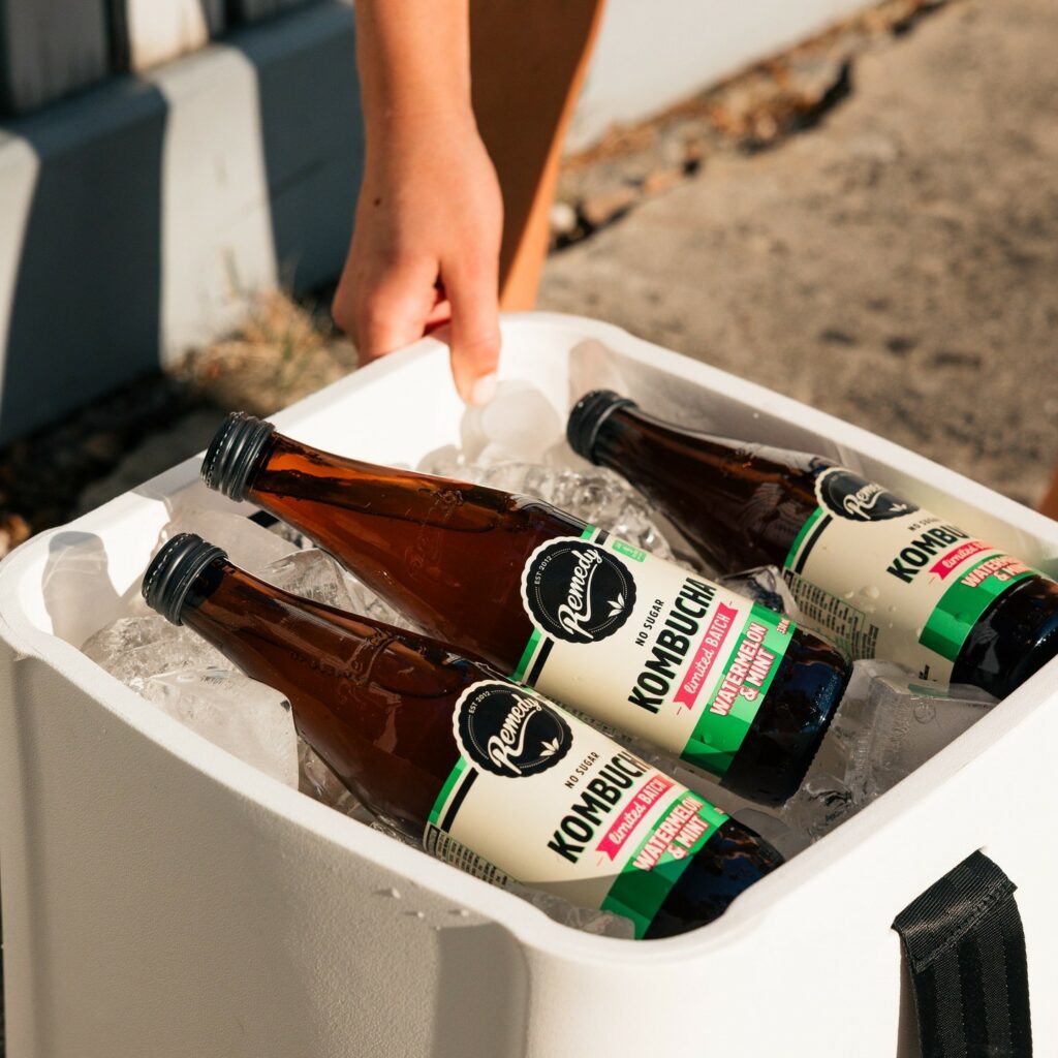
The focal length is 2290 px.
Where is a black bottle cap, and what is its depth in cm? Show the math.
Position in the image: (235, 454)
Endpoints: (218, 491), (253, 415)
Span in pixels = √((253 − 218)² + (491 − 415)²) = 84 px
Physical span ≈ 2.6 cm
Distance from the camera = focal length × physical span ÷ span in pixels = 2290 × 2.6 ÷ 84 = 70.9 cm
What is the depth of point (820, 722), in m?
0.703
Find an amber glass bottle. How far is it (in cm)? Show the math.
Position in the image: (562, 605)
Endpoints: (218, 441), (821, 733)
Span in pixels = √((821 − 218)² + (733 − 441)²) = 670 px
Physical span ≈ 20.6 cm
Distance from the camera = focal length × physical span ÷ span in pixels = 2290 × 20.6 ÷ 670 = 70.4 cm
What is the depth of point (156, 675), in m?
0.691
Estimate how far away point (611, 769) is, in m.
0.653
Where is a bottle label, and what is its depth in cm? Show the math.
Position in the image: (563, 807)
Endpoints: (459, 756), (686, 867)
Span in pixels = √((686 − 459)² + (867 − 756)²) = 253 px
Physical span ≈ 7.1 cm
Distance from the camera = focal length × physical span ÷ span in pixels = 2290 × 7.1 ÷ 253 = 64.3 cm
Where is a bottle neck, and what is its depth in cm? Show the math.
Position in the image: (415, 541)
Endpoints: (260, 466), (530, 624)
Span in pixels = √((530 − 260)² + (624 − 466)²) = 313 px
Physical span ≈ 10.3 cm
Distance from the camera = focal length × physical span ÷ span in pixels = 2290 × 10.3 ÷ 313 = 75.4 cm
